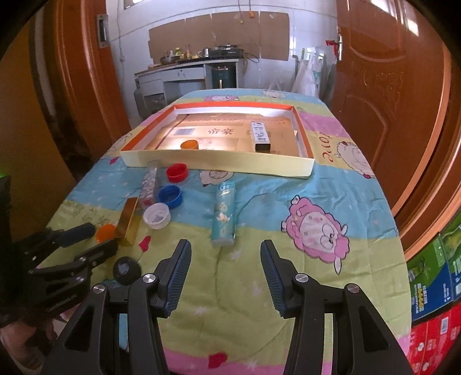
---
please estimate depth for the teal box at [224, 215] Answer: It's about 179 millimeters away.
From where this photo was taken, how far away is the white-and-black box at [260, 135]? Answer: It's 282 millimeters away.
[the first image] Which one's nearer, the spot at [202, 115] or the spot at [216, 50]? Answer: Closer: the spot at [202, 115]
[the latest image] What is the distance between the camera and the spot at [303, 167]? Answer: Somewhere near 212 millimeters.
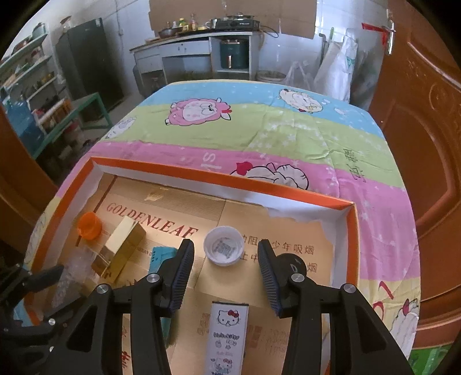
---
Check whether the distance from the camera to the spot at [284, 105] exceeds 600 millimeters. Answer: no
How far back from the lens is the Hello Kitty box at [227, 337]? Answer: The camera is 89 millimeters from the Hello Kitty box at [227, 337].
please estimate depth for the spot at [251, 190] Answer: 146 millimeters or so.
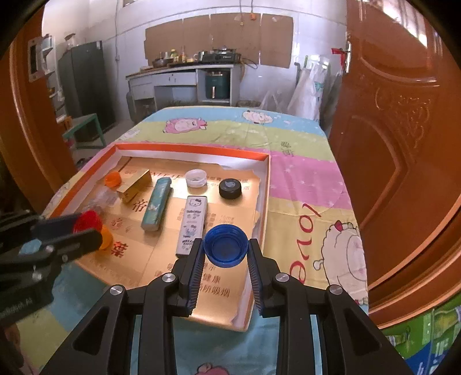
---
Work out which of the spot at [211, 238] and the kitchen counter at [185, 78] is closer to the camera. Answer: Going with the spot at [211, 238].
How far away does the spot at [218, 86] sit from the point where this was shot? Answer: The spot at [218, 86] sits about 1462 millimeters away.
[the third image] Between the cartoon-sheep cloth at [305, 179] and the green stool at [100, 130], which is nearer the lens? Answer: That would be the cartoon-sheep cloth.
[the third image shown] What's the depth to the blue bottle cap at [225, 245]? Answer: Estimated at 122 millimeters.
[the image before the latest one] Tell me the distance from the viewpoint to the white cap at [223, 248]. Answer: The depth is 134 millimeters.
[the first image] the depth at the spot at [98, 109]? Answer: Depth: 278 millimeters.
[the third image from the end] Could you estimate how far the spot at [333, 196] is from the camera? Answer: The spot at [333, 196] sits about 201 millimeters away.
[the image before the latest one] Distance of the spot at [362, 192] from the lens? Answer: The camera is 166 millimeters from the spot at [362, 192].
